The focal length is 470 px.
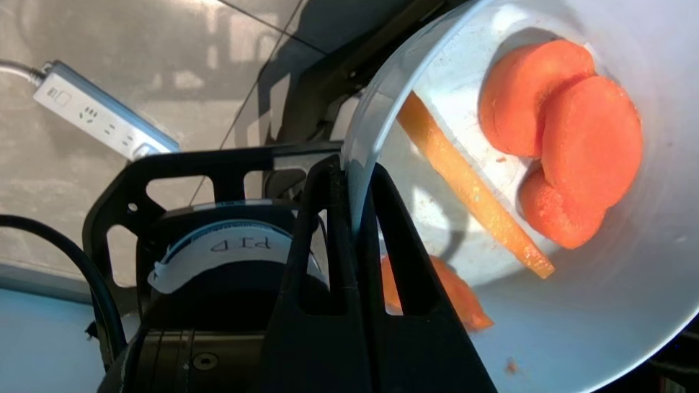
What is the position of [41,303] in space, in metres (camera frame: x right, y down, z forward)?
(-0.580, 0.201, 0.816)

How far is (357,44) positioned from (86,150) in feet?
1.423

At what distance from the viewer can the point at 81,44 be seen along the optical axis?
1.904 ft

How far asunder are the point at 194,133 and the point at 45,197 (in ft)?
0.897

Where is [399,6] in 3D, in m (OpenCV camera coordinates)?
(0.065, -0.265, 0.658)

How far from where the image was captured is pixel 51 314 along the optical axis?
2.652 ft

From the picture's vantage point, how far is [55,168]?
0.682m

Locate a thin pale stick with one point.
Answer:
(473, 186)

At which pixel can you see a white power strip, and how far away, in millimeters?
(96, 119), 619 millimeters

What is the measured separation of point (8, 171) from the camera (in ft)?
2.187

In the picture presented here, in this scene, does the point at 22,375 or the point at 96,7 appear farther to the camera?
the point at 22,375

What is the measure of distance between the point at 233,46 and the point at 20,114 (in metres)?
0.319

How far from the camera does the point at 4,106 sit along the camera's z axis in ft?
1.981

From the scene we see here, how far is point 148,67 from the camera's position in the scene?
2.043ft

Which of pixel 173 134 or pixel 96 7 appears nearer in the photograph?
pixel 96 7

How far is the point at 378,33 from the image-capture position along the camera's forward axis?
602 millimetres

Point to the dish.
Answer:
(674, 305)

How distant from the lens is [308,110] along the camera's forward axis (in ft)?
2.065

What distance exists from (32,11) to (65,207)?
324 mm
